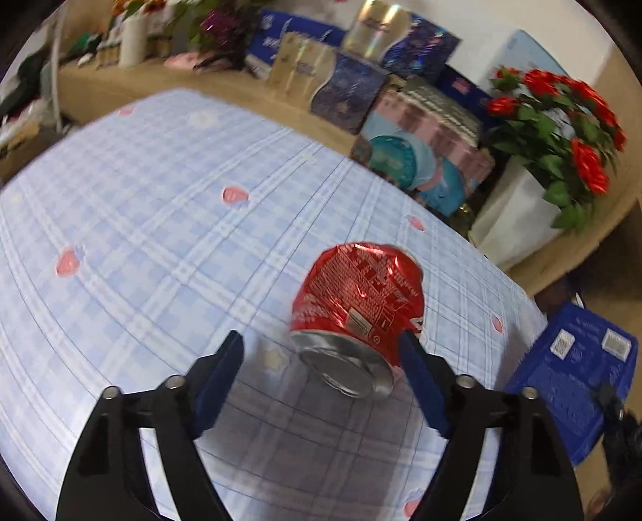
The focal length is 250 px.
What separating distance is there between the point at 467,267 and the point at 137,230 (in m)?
0.385

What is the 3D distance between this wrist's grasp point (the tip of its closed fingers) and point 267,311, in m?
0.050

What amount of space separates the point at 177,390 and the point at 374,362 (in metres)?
0.089

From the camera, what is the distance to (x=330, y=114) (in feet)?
1.505

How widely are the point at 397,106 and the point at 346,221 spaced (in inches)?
7.82

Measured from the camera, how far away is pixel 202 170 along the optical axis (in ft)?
0.709

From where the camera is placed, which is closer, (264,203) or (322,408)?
(322,408)

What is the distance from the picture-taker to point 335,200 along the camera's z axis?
0.263 m

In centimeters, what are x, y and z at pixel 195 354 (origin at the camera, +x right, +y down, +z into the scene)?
(-7.5, 5.4, 13.0)

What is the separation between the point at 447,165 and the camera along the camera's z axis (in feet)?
0.998

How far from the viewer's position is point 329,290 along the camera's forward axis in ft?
0.441

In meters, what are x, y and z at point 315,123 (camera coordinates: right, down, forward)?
(-0.007, -0.293, 0.446)

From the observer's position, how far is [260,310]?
16.3 cm

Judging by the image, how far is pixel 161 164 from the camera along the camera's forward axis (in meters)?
0.200

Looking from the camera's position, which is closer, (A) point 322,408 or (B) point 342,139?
(A) point 322,408

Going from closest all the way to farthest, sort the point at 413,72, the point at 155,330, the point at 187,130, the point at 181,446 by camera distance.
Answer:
1. the point at 181,446
2. the point at 155,330
3. the point at 187,130
4. the point at 413,72

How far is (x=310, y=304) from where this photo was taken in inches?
5.09

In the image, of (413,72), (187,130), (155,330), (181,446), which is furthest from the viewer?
(413,72)

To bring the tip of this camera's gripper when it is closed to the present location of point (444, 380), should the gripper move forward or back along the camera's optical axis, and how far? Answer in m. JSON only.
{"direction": "back", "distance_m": 0.062}

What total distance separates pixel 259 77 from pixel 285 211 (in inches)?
22.96

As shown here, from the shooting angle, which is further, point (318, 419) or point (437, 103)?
point (437, 103)

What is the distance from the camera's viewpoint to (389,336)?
0.123 meters

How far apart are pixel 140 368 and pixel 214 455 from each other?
6.7cm

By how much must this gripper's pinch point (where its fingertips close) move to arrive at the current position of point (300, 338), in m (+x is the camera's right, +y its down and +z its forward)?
(-0.010, 0.002, -0.007)

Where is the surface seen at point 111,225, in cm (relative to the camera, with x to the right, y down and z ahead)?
(-16.9, -3.3, 14.5)

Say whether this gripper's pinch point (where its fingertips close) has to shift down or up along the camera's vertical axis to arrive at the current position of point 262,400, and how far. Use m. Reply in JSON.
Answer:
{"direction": "down", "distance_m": 0.046}

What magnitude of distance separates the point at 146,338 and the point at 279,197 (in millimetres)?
173
